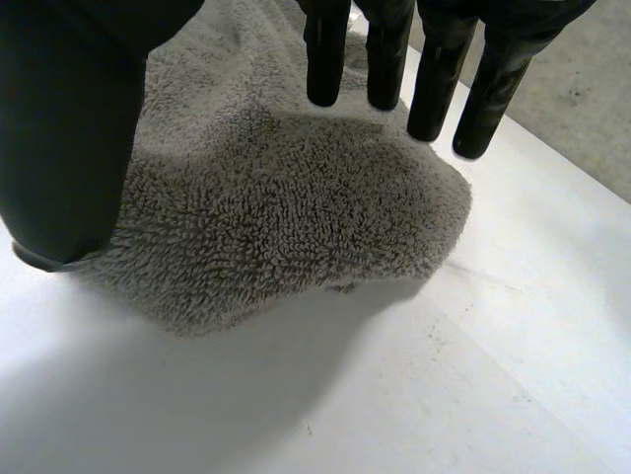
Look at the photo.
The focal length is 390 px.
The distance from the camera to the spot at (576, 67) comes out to 0.559 meters.
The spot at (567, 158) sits 0.599 meters from the camera.
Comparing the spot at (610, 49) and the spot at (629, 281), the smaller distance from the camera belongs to the spot at (629, 281).
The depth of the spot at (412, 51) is 0.653 meters.
